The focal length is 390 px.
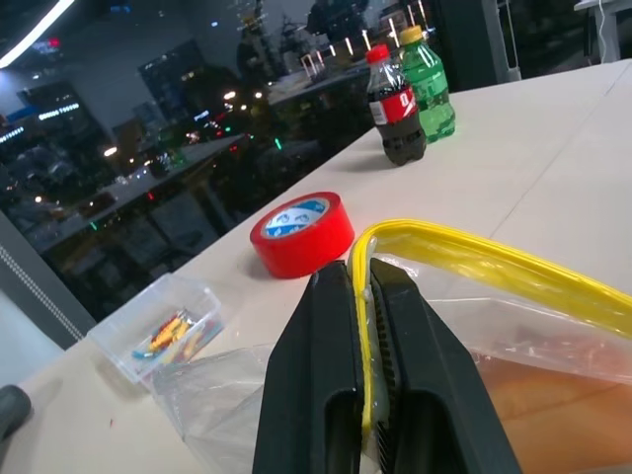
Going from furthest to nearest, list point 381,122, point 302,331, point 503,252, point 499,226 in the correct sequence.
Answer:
point 381,122, point 499,226, point 503,252, point 302,331

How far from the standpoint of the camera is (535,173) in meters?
0.370

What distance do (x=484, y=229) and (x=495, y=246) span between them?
24.6cm

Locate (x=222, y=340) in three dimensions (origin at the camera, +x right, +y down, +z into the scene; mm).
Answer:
(-85, 85, 348)

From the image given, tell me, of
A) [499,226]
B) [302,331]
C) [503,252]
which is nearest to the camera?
[302,331]

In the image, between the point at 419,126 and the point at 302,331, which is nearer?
the point at 302,331

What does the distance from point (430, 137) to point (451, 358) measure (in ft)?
1.676

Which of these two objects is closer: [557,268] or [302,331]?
[302,331]

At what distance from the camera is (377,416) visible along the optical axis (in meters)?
0.064

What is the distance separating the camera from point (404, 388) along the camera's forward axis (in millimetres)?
60

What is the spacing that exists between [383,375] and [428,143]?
1.693ft

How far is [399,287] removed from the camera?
7.7 cm

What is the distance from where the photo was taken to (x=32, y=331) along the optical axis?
0.615 m

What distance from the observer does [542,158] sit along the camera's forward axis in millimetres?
391

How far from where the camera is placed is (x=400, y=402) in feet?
0.198

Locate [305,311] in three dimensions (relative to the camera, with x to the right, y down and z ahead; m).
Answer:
(-0.002, 0.013, 0.075)

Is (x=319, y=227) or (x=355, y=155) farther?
(x=355, y=155)

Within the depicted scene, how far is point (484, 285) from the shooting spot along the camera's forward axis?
11.0 centimetres

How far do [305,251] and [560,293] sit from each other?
0.290 meters

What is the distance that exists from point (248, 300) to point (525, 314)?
31.2 cm

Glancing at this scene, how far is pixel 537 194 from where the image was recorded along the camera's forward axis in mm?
340

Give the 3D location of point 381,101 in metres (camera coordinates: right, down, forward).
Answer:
(0.077, -0.174, 0.471)

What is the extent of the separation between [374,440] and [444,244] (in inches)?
2.23
